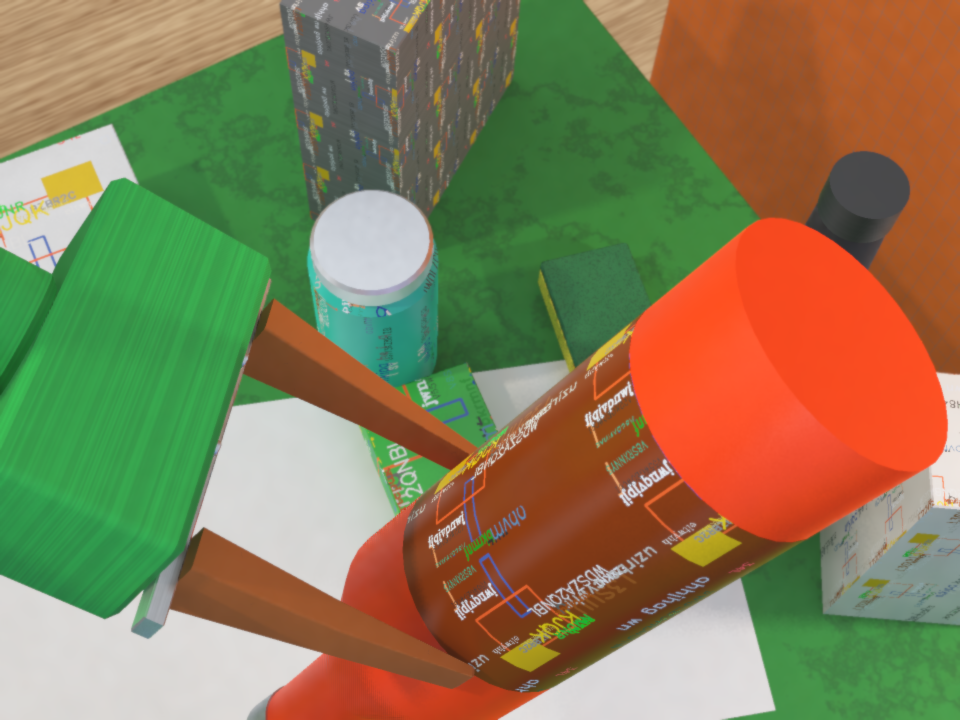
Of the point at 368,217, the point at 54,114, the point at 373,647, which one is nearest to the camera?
the point at 373,647

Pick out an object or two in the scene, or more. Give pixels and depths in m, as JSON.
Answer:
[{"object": "bottle", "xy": [644, 481], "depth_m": 0.340}, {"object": "jar", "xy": [377, 283], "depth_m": 0.654}]

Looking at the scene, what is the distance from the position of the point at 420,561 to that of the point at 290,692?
0.126 metres

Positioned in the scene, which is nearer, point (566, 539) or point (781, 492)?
point (781, 492)

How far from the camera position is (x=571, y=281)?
785mm

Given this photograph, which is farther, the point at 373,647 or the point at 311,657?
the point at 311,657

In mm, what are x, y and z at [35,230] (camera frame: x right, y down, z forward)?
(-249, -73, 740)

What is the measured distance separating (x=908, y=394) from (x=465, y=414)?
1.368 ft

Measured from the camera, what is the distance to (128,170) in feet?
2.494

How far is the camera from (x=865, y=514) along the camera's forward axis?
66.4 centimetres

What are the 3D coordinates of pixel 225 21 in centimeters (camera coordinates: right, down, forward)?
(-36.3, -48.2, 188.0)

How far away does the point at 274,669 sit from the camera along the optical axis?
70.3 cm

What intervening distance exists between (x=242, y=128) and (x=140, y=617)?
1.825ft

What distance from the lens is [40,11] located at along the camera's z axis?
1876 millimetres

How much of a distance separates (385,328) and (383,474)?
9.1cm

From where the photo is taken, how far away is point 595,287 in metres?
0.784

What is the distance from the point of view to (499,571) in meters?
0.379

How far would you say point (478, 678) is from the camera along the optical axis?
0.405 metres
